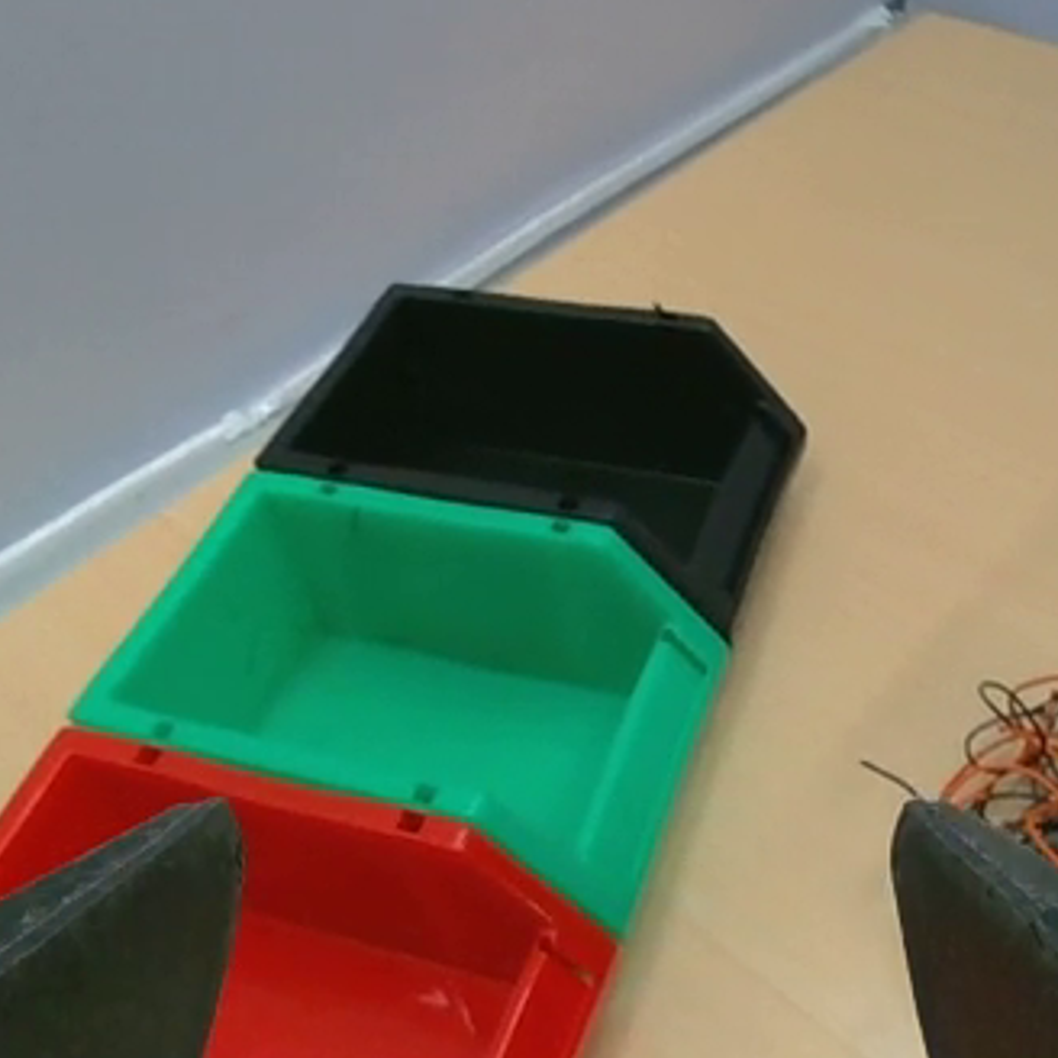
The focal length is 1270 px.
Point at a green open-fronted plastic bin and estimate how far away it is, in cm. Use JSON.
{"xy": [479, 666], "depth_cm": 48.7}
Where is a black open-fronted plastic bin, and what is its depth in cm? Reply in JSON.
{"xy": [620, 417], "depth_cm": 53.3}
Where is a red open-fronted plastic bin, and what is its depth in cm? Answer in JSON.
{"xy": [414, 988], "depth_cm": 40.4}
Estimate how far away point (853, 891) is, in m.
0.414
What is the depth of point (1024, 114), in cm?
71.9
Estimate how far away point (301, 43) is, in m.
0.546
